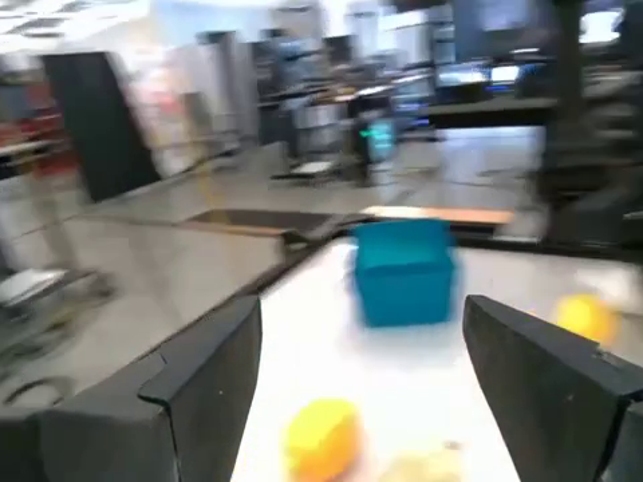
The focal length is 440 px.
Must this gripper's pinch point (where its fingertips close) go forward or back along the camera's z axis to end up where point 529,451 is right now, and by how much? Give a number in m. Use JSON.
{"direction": "back", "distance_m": 0.031}

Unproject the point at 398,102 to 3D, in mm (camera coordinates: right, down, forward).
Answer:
(825, -1486, 4654)

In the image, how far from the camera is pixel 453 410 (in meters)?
0.38

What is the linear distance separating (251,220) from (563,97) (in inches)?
133.99

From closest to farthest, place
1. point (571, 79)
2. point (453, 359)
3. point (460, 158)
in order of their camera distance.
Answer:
point (453, 359) < point (571, 79) < point (460, 158)

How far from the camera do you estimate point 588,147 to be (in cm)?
54.2

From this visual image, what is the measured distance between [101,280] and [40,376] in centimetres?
100.9

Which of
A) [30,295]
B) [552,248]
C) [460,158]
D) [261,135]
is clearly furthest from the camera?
[261,135]

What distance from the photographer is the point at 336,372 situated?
1.480 ft

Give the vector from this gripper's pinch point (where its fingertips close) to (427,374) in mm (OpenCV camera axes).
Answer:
(94, 112, 318)

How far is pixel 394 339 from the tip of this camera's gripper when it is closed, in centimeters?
39.9

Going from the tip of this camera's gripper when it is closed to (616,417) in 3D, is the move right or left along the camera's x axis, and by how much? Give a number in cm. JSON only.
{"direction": "right", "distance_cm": 2.9}

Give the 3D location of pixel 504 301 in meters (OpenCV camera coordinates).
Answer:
(0.223, 0.074, 0.525)

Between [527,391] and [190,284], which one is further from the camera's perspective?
[190,284]

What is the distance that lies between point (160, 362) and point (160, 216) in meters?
4.58

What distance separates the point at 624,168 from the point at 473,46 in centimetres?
93.3

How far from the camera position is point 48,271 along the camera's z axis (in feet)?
9.42

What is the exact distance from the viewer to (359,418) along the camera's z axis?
0.39 meters

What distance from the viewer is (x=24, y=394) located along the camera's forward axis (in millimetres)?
1908

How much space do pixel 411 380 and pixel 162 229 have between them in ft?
12.67

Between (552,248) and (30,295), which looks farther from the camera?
(30,295)

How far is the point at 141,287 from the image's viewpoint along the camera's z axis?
2826 mm

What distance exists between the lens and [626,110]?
14.22 inches

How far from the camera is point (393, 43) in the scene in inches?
177.42

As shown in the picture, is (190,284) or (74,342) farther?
(190,284)

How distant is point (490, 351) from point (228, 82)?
5233 millimetres

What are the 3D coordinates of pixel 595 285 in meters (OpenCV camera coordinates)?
(0.330, 0.054, 0.515)
